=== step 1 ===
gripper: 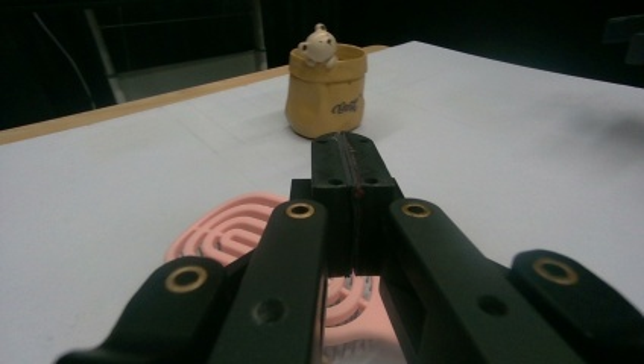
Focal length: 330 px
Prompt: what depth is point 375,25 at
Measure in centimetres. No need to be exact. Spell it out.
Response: One hundred twenty-nine centimetres

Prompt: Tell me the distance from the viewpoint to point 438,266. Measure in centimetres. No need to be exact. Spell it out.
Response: Six centimetres

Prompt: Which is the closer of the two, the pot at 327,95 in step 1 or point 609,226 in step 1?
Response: Point 609,226 in step 1

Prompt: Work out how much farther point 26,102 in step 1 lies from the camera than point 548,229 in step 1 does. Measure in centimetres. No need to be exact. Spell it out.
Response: One hundred eight centimetres

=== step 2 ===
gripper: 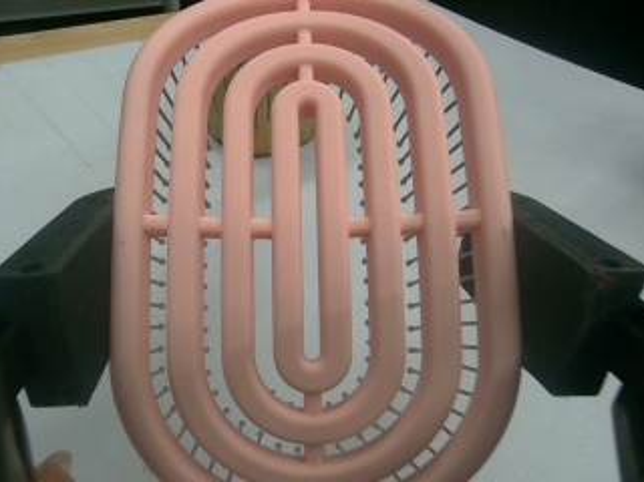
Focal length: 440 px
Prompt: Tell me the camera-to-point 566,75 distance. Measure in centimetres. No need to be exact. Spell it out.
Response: Fifty centimetres

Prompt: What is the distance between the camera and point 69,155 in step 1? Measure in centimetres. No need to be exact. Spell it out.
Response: Thirty-one centimetres

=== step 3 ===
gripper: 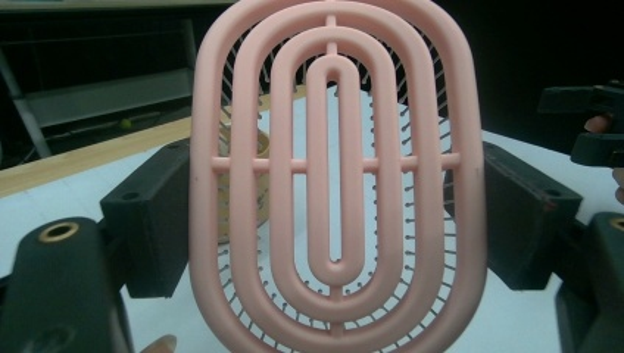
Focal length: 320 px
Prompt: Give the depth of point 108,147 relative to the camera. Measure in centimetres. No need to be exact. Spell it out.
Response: Forty-three centimetres

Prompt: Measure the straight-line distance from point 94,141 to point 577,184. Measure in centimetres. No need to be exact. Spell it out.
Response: Two hundred five centimetres

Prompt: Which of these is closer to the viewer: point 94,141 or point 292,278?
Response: Point 292,278

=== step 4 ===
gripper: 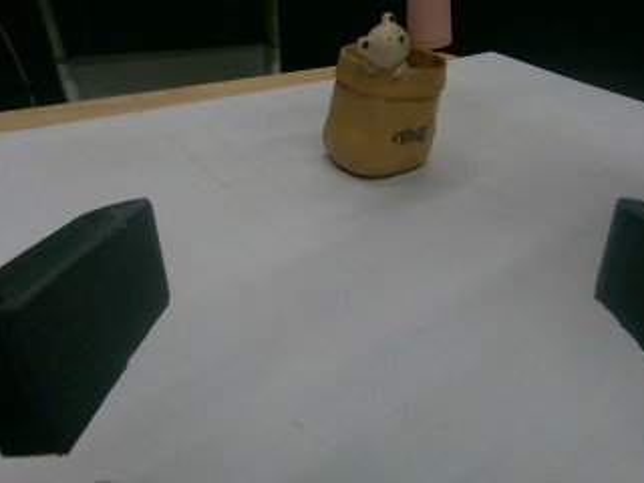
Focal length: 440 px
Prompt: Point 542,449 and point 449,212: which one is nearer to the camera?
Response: Point 542,449

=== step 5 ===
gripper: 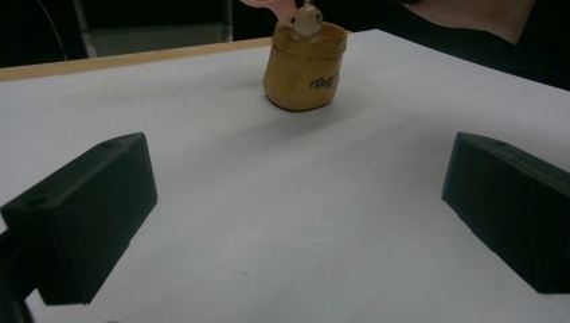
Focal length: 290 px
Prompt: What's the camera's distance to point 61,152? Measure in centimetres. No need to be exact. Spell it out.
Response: Twenty-two centimetres

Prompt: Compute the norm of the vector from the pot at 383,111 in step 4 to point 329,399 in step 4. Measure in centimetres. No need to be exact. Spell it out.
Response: Nineteen centimetres

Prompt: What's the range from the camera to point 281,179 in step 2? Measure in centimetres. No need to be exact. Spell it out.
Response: Eight centimetres

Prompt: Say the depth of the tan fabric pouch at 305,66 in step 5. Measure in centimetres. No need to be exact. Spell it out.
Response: Twenty-nine centimetres

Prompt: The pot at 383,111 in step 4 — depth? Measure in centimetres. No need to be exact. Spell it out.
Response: Twenty-nine centimetres

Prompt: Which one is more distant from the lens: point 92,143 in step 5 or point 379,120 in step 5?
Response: Point 379,120 in step 5

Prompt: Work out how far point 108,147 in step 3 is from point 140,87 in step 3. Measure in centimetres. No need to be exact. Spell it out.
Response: One hundred thirty-eight centimetres

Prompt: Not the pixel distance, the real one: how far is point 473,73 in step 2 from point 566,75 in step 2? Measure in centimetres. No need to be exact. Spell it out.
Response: Fifty-one centimetres

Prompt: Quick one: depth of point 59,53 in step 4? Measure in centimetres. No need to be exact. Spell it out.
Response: One hundred forty-three centimetres

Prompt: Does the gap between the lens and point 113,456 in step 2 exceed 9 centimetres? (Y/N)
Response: Y

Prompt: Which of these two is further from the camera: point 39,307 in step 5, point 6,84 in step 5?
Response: Point 6,84 in step 5

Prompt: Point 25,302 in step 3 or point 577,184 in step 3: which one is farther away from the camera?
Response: Point 577,184 in step 3

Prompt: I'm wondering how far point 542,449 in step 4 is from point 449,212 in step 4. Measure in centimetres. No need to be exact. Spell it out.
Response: Sixteen centimetres

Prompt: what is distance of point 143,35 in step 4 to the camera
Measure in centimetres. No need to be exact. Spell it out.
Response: One hundred fifty-eight centimetres

